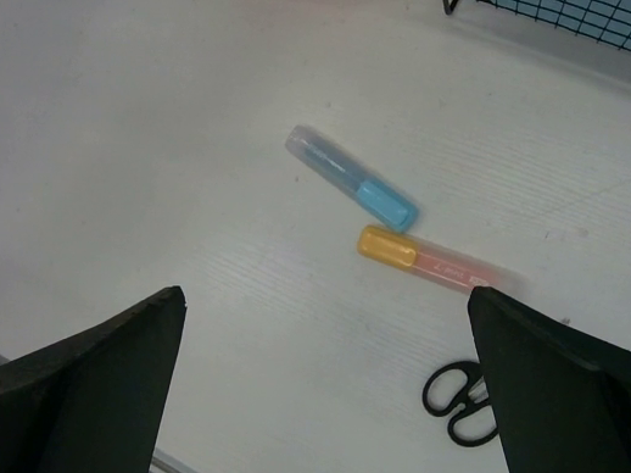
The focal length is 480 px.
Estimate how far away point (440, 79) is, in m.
0.35
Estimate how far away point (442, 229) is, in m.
0.35
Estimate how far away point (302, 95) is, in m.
0.39
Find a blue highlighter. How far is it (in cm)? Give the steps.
Pixel: (323, 155)
Opposite edges: (342, 190), (361, 165)
Span in the image = √((361 - 342)² + (190 - 165)²) = 31 px
Actual span ≈ 2.4 cm
Distance = focal length · actual span / span in the image = 480 · 2.4 / 31 = 37.2 cm
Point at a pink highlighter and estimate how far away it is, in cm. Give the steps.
Pixel: (418, 257)
Opposite edges: (360, 235), (505, 289)
Span in the image = √((505 - 360)² + (289 - 235)²) = 155 px
Actual span ≈ 11.0 cm
Distance = focal length · actual span / span in the image = 480 · 11.0 / 155 = 34.1 cm
